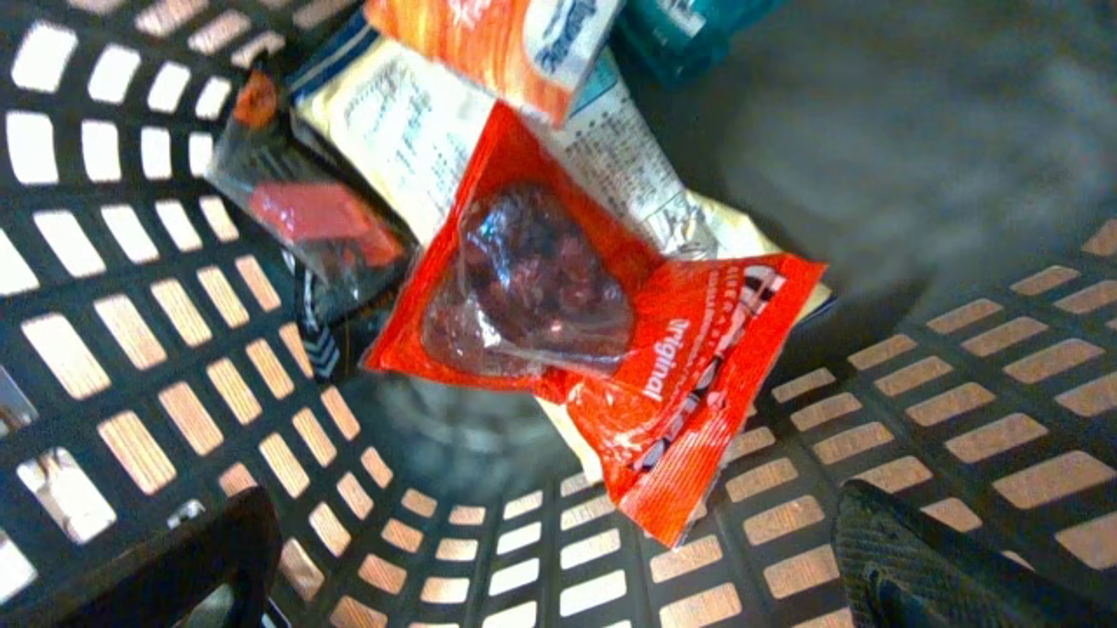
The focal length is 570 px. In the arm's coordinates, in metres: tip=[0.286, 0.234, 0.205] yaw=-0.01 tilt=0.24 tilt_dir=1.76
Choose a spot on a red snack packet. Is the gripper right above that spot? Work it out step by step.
Red snack packet: pixel (548, 311)
Going straight down, the gripper lands at: (570, 351)
Offset right in the picture ≈ -0.008 m
Offset up in the picture ≈ 0.012 m
Picture right, in the arm's axes = (cos(yaw), sin(yaw)) = (cos(-0.01), sin(-0.01)) = (1.000, -0.010)
Picture up, in the arm's axes = (-sin(yaw), cos(yaw)) = (0.010, 1.000)
Move = offset right * picture right + offset up * picture up = -0.008 * (1.000, -0.010) + 0.012 * (0.010, 1.000) = (-0.008, 0.012) m
Target = tip + move = (0.286, 0.234) + (-0.008, 0.012) = (0.278, 0.246) m
Distance to move = sqrt((-0.008)^2 + 0.012^2) = 0.014 m
Lined up (within 0.02 m)? 0.014 < 0.02, so yes
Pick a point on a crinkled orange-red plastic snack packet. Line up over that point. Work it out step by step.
Crinkled orange-red plastic snack packet: pixel (520, 44)
Going straight down, the gripper lands at: (570, 351)
Offset right in the picture ≈ -0.018 m
Offset up in the picture ≈ 0.099 m
Picture right, in the arm's axes = (cos(yaw), sin(yaw)) = (cos(-0.01), sin(-0.01)) = (1.000, -0.010)
Picture up, in the arm's axes = (-sin(yaw), cos(yaw)) = (0.010, 1.000)
Move = offset right * picture right + offset up * picture up = -0.018 * (1.000, -0.010) + 0.099 * (0.010, 1.000) = (-0.017, 0.099) m
Target = tip + move = (0.286, 0.234) + (-0.017, 0.099) = (0.269, 0.333) m
Distance to move = sqrt((-0.017)^2 + 0.099^2) = 0.100 m
Already lined up (within 0.02 m)? 0.100 >= 0.02, so no
